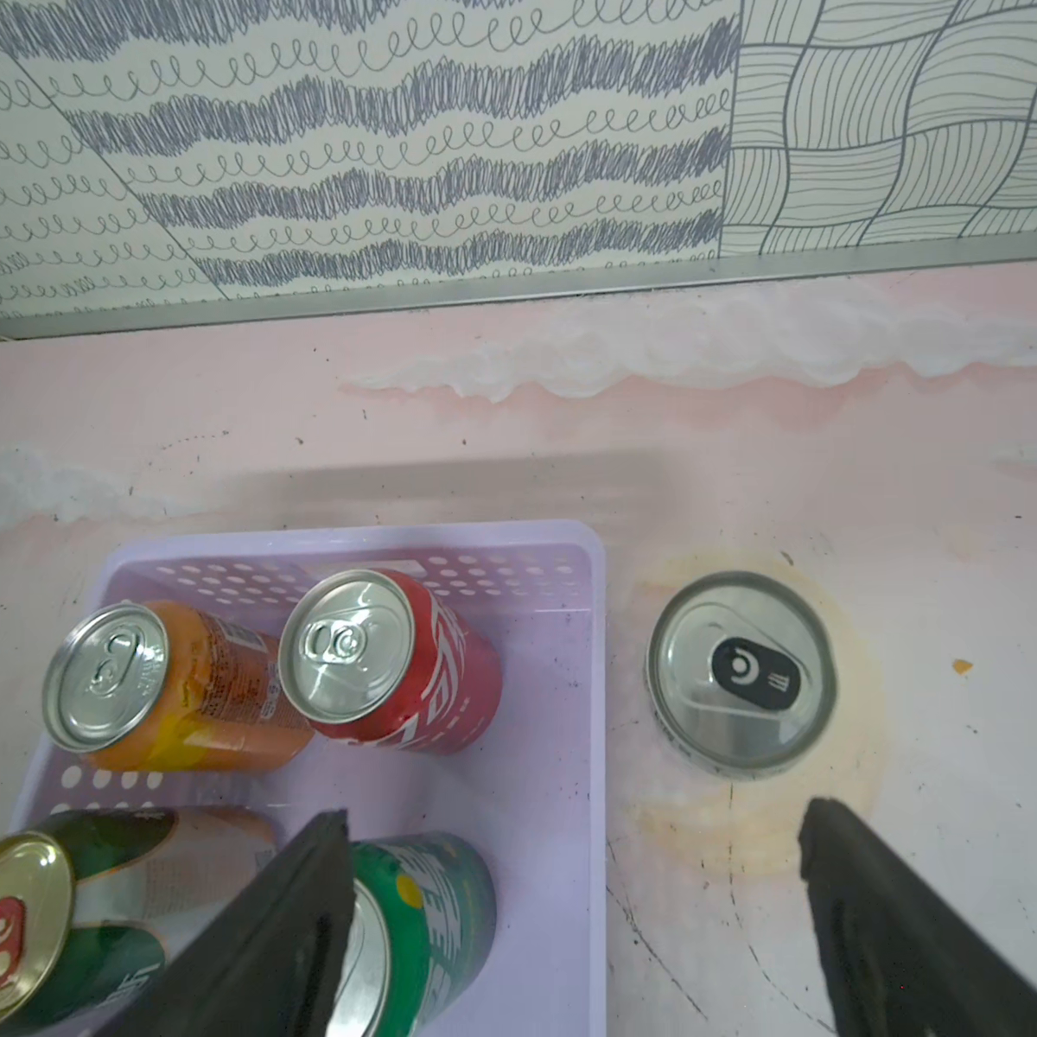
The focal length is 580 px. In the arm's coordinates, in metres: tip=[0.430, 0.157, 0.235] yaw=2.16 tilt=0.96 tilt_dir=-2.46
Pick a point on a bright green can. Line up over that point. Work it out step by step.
Bright green can: at (423, 916)
Spot straight below the gripper: (636, 840)
Offset right in the picture: about -0.069 m
Offset up in the picture: about -0.022 m
Picture right, in the arm's axes = (cos(yaw), sin(yaw)) = (cos(2.16), sin(2.16)) = (-0.556, 0.831)
Picture up, in the arm's axes = (-sin(yaw), cos(yaw)) = (-0.831, -0.556)
Move = offset right * picture right + offset up * picture up = -0.069 * (-0.556, 0.831) + (-0.022) * (-0.831, -0.556) = (0.057, -0.045) m
Target = tip + move = (0.430, 0.157) + (0.057, -0.045) = (0.487, 0.112) m
Distance to move = sqrt(0.057^2 + (-0.045)^2) = 0.073 m
Lined up before the move (within 0.02 m)? 0.073 >= 0.02, so no
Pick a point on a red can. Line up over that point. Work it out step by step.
Red can: at (388, 671)
Spot straight below the gripper: (636, 840)
Offset right in the picture: about -0.084 m
Offset up in the picture: about 0.051 m
Picture right, in the arm's axes = (cos(yaw), sin(yaw)) = (cos(2.16), sin(2.16)) = (-0.556, 0.831)
Picture up, in the arm's axes = (-sin(yaw), cos(yaw)) = (-0.831, -0.556)
Move = offset right * picture right + offset up * picture up = -0.084 * (-0.556, 0.831) + 0.051 * (-0.831, -0.556) = (0.004, -0.098) m
Target = tip + move = (0.430, 0.157) + (0.004, -0.098) = (0.434, 0.059) m
Distance to move = sqrt(0.004^2 + (-0.098)^2) = 0.098 m
Lined up before the move (within 0.02 m)? 0.098 >= 0.02, so no
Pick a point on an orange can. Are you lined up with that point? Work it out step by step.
Orange can: at (163, 685)
Spot straight below the gripper: (636, 840)
Offset right in the picture: about -0.177 m
Offset up in the picture: about 0.048 m
Picture right, in the arm's axes = (cos(yaw), sin(yaw)) = (cos(2.16), sin(2.16)) = (-0.556, 0.831)
Picture up, in the arm's axes = (-sin(yaw), cos(yaw)) = (-0.831, -0.556)
Move = offset right * picture right + offset up * picture up = -0.177 * (-0.556, 0.831) + 0.048 * (-0.831, -0.556) = (0.059, -0.174) m
Target = tip + move = (0.430, 0.157) + (0.059, -0.174) = (0.489, -0.017) m
Distance to move = sqrt(0.059^2 + (-0.174)^2) = 0.184 m
Lined up (within 0.02 m)? 0.184 >= 0.02, so no
